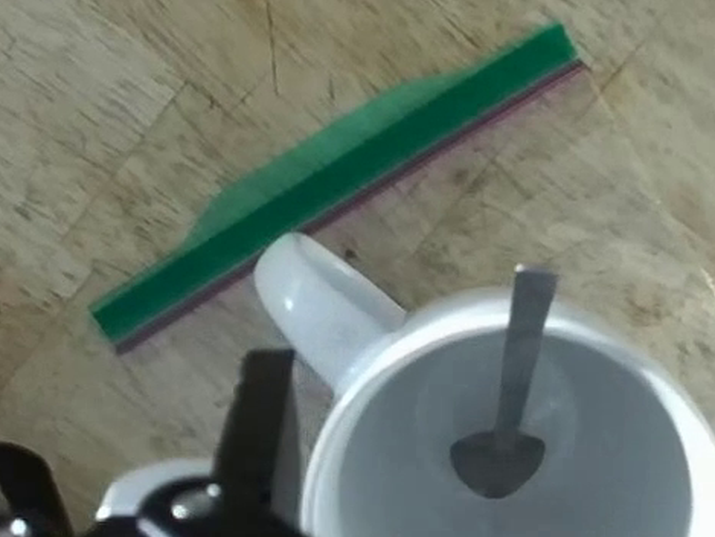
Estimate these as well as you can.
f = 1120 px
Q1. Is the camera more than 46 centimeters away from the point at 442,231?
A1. No.

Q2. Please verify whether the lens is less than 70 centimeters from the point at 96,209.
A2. Yes.

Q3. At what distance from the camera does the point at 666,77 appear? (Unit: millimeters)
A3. 328

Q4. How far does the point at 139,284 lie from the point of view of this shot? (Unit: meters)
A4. 0.342

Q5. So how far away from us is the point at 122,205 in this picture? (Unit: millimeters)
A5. 342

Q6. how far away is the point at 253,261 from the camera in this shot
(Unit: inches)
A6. 13.3

